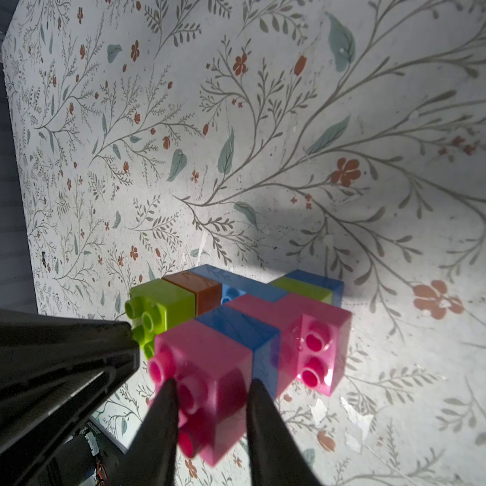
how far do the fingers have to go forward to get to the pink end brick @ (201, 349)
0.5 cm
